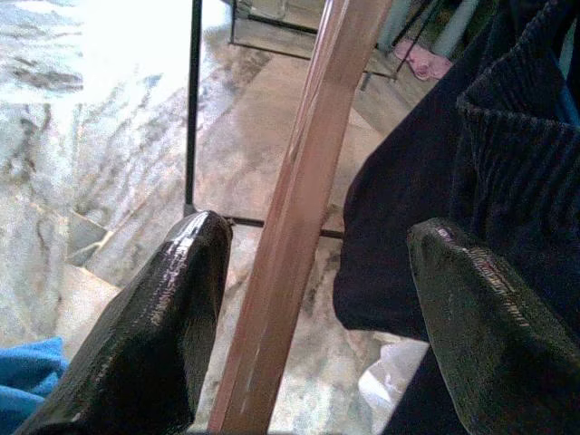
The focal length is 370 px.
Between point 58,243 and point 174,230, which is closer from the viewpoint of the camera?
point 174,230

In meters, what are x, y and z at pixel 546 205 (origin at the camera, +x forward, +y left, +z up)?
(0.122, -0.086, 0.002)

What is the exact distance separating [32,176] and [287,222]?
3.105 ft

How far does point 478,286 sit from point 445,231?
0.020 m

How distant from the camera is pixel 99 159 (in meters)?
0.889

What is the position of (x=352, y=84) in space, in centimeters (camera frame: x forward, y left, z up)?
(10.9, -1.8, 3.8)

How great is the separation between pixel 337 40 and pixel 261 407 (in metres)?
0.105

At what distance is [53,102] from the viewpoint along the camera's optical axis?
94.0 centimetres

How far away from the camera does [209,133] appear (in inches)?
39.06

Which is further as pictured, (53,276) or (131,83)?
(131,83)

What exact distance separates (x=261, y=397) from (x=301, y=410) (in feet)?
2.290

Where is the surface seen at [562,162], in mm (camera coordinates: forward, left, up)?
(118, -88, 16)

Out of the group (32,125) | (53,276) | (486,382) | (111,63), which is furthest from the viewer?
(111,63)

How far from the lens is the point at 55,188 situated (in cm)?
83.0

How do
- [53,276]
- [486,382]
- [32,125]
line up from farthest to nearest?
[32,125], [53,276], [486,382]

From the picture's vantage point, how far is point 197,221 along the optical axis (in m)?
0.092

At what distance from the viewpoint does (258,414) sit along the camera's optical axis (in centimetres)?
9.5

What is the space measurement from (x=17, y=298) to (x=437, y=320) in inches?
33.45

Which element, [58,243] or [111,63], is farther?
[111,63]

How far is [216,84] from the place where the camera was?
3.553 feet

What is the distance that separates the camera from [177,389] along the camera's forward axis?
2.47 inches

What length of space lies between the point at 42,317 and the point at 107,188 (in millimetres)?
305

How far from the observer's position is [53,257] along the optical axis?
29.78 inches
